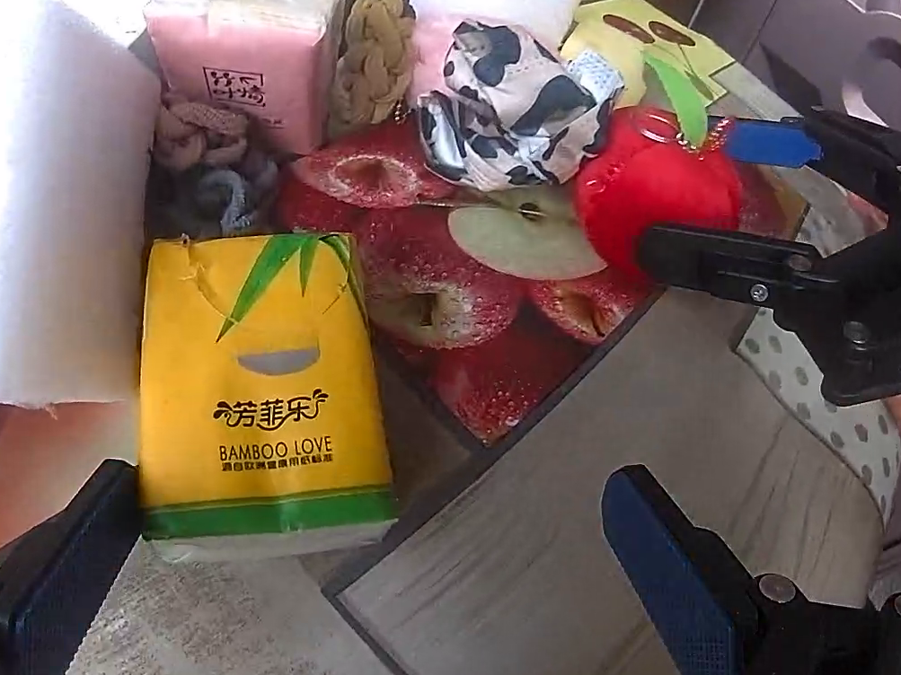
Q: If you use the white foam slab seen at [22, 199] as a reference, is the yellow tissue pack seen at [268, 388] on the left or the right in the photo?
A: right
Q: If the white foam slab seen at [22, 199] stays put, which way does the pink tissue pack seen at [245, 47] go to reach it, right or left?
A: left
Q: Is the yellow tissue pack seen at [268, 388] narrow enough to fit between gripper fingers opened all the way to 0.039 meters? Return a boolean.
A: false
